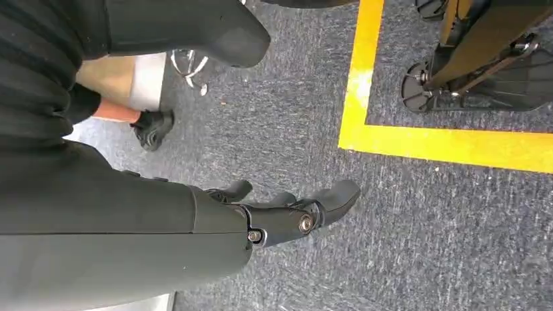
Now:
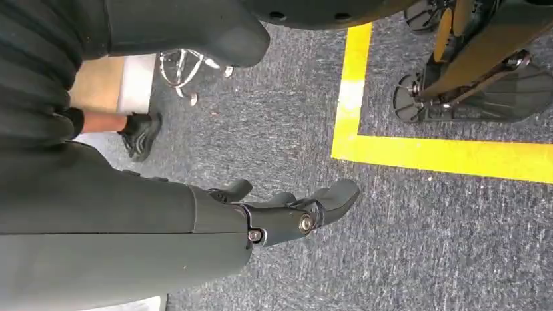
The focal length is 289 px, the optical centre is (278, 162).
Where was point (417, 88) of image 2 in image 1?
[425, 77]
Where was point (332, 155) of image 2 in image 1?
[339, 145]
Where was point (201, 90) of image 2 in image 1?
[211, 80]
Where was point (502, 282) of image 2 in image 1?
[507, 273]
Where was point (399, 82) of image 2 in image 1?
[408, 71]
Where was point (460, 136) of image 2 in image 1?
[469, 125]
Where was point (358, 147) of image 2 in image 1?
[365, 137]
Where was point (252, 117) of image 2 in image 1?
[261, 107]
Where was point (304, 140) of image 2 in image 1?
[312, 130]
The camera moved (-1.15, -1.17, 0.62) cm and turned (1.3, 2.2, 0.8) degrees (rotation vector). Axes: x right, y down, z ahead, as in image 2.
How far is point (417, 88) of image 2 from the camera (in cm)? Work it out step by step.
In image 1: (425, 77)
Lens distortion: small
Corrected for the turn = (425, 77) rotated by (-1.3, -2.2, -0.8) degrees = (409, 84)
Shift in x = 409 - 417 = -8 px, too small to triangulate
Depth by eye ≈ 56.0 cm
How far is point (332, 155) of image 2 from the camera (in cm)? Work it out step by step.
In image 1: (339, 145)
Lens distortion: small
Corrected for the turn = (339, 145) rotated by (-1.3, -2.2, -0.8) degrees = (327, 151)
Shift in x = 327 - 332 = -5 px, too small to triangulate
Depth by eye ≈ 76.3 cm
